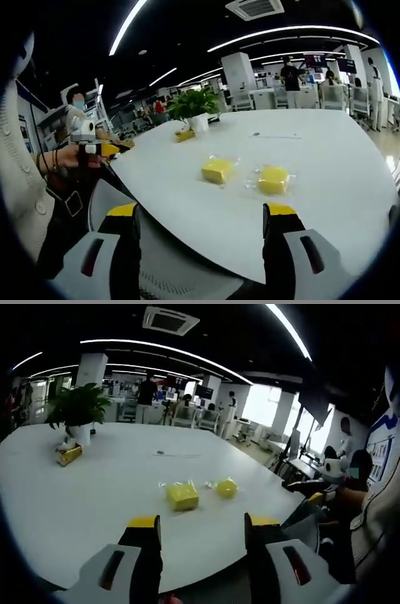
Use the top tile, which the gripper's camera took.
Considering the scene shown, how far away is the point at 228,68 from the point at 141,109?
4.496 meters

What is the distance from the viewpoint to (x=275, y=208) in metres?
0.082

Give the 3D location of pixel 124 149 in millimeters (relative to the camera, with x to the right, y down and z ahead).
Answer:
(-203, 3, 310)

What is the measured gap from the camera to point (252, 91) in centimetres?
315.8

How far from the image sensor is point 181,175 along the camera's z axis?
1.684 feet

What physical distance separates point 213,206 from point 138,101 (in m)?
6.565

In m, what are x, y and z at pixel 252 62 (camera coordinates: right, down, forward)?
(2.576, -4.283, 5.193)

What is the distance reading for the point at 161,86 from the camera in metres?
5.946

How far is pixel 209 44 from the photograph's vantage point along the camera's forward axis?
3.450 m

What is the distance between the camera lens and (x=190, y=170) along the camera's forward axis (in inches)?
20.93

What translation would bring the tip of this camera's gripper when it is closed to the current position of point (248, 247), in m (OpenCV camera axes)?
(0.082, 0.139, 0.065)

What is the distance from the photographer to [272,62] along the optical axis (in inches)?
187.59

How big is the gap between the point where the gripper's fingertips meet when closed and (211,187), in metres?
0.285

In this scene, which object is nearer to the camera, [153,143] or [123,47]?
[153,143]

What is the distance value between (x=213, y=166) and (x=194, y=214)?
170mm

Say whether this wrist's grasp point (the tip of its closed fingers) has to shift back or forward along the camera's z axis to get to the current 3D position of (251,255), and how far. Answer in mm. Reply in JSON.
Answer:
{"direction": "forward", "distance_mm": 44}

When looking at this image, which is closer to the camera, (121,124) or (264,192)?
(264,192)

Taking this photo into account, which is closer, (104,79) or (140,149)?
(140,149)

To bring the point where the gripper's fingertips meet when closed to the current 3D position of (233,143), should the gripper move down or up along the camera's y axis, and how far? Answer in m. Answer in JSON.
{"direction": "up", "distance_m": 0.075}

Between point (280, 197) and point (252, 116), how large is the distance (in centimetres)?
84.0

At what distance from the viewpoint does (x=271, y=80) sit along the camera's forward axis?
15.001ft

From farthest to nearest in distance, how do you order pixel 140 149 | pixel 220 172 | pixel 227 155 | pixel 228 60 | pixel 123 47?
pixel 228 60
pixel 123 47
pixel 140 149
pixel 227 155
pixel 220 172

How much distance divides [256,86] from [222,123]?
17.938 ft

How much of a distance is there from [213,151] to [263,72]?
657.5 cm

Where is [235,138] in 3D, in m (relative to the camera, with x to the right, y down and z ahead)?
(0.187, -0.052, 0.691)

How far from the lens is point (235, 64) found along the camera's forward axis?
4.914 m

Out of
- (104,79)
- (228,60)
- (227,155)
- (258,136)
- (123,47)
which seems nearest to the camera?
(227,155)
